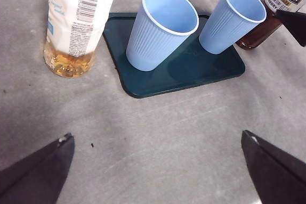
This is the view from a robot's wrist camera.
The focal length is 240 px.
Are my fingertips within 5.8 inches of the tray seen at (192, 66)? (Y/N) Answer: N
